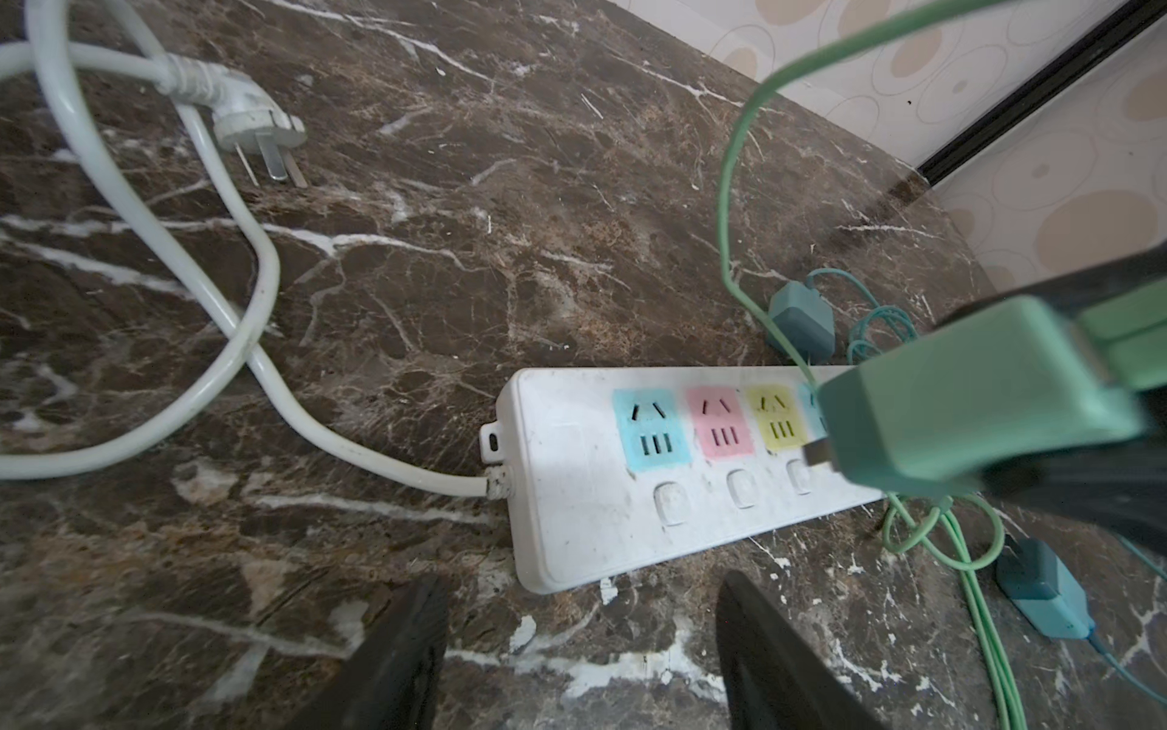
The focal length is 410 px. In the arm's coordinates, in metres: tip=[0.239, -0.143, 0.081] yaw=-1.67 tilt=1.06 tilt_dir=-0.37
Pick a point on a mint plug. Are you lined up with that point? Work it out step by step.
Mint plug: at (972, 412)
Where the gripper would land if lowered straight down: (492, 605)
Error right in the picture ~ 0.056 m
Error up in the picture ~ 0.029 m
Picture right, in the arm's axes = (cos(yaw), sin(yaw)) = (cos(-1.67), sin(-1.67)) = (-0.099, -0.995)
Picture up, in the arm's axes = (-sin(yaw), cos(yaw)) = (0.995, -0.099)
Move = error right * picture right + error up * picture up = 0.056 * (-0.099, -0.995) + 0.029 * (0.995, -0.099) = (0.023, -0.059) m
Goal = tip + move = (0.239, -0.143) + (0.023, -0.059) = (0.262, -0.202) m
Length of the move = sqrt(0.023**2 + (-0.059)**2) = 0.063 m
Lined up (within 0.02 m)? 0.063 >= 0.02, so no
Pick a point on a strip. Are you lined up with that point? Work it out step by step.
Strip: at (588, 506)
Where the gripper would land if lowered straight down: (492, 605)
Error right in the picture ~ 0.024 m
Error up in the picture ~ 0.030 m
Picture right, in the arm's axes = (cos(yaw), sin(yaw)) = (cos(-1.67), sin(-1.67)) = (-0.099, -0.995)
Picture up, in the arm's axes = (-sin(yaw), cos(yaw)) = (0.995, -0.099)
Move = error right * picture right + error up * picture up = 0.024 * (-0.099, -0.995) + 0.030 * (0.995, -0.099) = (0.027, -0.027) m
Goal = tip + move = (0.239, -0.143) + (0.027, -0.027) = (0.266, -0.170) m
Length of the move = sqrt(0.027**2 + (-0.027)**2) = 0.038 m
Lined up (within 0.02 m)? 0.038 >= 0.02, so no
